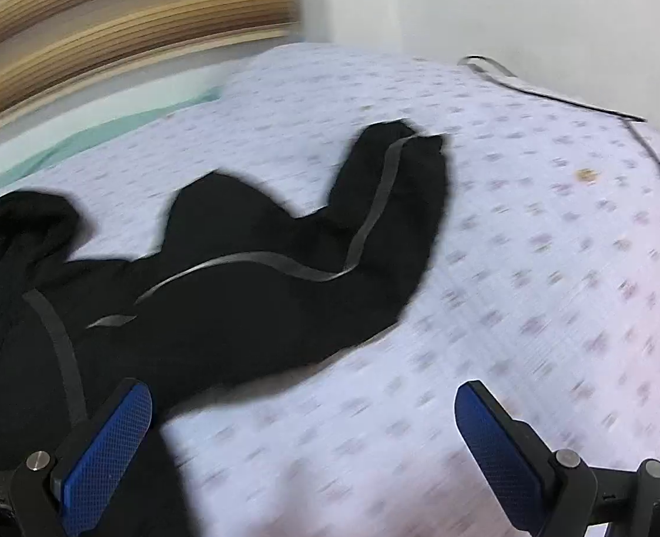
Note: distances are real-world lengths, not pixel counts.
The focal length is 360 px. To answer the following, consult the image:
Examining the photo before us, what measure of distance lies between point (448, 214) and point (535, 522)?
1.028ft

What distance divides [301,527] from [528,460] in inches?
7.85

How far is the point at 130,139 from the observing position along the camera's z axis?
701 mm

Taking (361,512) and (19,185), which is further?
(19,185)

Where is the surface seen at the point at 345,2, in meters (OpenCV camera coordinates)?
(0.047, -0.611, 0.668)

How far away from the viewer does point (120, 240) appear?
1.604 feet

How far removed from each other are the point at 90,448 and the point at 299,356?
227 mm

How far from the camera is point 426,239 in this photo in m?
0.337

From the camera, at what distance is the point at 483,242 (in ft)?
1.027

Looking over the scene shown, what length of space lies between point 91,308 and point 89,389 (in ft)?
0.445

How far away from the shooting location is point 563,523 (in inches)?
1.85

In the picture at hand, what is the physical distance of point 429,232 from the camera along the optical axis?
13.26 inches

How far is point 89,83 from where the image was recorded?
69.0cm

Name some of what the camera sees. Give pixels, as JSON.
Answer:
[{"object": "white dotted quilted bedspread", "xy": [543, 263]}, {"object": "jacket", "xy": [214, 299]}]

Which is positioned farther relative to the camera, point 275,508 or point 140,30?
point 140,30

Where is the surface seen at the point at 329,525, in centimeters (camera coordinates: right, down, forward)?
(0.3, 17.5, 20.2)

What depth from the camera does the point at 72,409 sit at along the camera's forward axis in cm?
25.0

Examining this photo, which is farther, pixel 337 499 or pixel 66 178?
pixel 66 178
